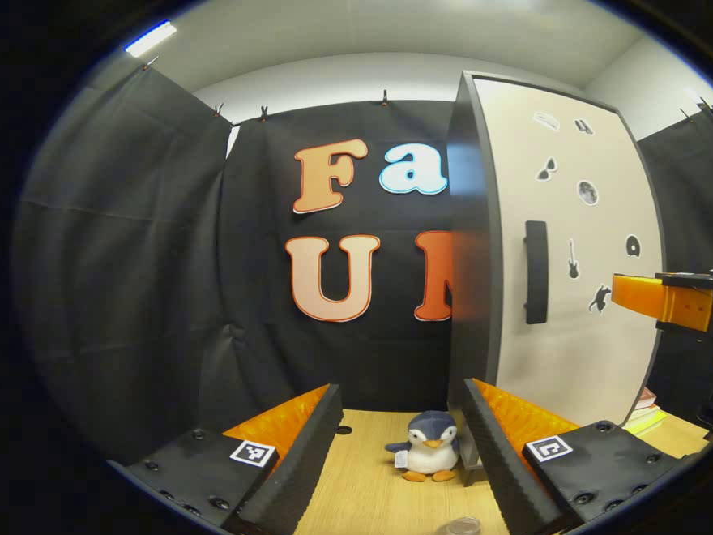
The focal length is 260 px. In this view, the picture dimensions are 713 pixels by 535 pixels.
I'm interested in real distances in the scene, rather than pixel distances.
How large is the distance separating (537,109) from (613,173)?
17.6 centimetres

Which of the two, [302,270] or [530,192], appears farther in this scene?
[302,270]

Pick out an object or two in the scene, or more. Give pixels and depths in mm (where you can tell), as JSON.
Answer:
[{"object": "table", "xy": [365, 493]}, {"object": "tall cabinet", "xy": [475, 241], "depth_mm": 391}, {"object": "clear round coaster", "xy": [456, 532]}, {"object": "small plush penguin", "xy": [429, 456], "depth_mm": 407}, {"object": "handle", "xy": [536, 271], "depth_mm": 272}]

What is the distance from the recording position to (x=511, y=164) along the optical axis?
0.288 meters

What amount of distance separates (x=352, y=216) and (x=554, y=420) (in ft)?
2.716

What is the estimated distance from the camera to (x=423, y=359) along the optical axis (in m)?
0.756

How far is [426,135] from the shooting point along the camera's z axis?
32.93 inches

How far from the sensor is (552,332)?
26.9cm

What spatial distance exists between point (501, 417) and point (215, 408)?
94.7 cm

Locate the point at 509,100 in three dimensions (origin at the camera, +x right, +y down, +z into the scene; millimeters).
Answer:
(232, -318, 290)

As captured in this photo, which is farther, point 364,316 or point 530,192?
point 364,316

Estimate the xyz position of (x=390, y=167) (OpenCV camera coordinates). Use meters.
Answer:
(0.107, -0.392, 0.841)

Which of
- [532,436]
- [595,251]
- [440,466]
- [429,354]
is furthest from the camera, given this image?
[429,354]

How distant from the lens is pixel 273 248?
0.913 meters

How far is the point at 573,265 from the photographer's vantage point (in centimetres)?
26.1

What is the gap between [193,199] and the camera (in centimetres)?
77.9

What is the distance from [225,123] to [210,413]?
1.279 metres

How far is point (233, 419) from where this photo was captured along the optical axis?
2.366 feet
